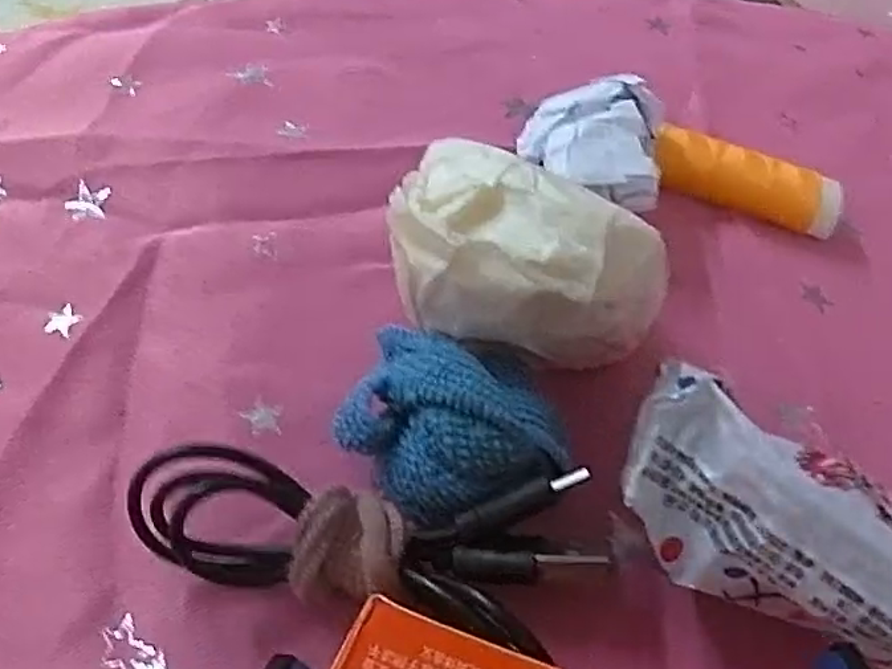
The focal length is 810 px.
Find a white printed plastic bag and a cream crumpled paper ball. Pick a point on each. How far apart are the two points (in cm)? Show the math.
White printed plastic bag: pixel (806, 539), depth ≈ 11.5 cm
Cream crumpled paper ball: pixel (525, 258), depth ≈ 12.3 cm
Gap across the image ≈ 5.9 cm
Depth gap = 12.3 - 11.5 = 0.8 cm
Distance = sqrt(gap across the image^2 + depth gap^2) = sqrt(5.9^2 + 0.8^2) = 6.0 cm
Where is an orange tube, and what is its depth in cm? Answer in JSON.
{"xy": [752, 179], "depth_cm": 19.3}
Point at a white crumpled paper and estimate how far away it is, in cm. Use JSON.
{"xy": [601, 141], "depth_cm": 17.0}
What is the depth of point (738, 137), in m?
0.219
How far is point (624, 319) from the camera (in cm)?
13.3
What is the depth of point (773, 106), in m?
0.231
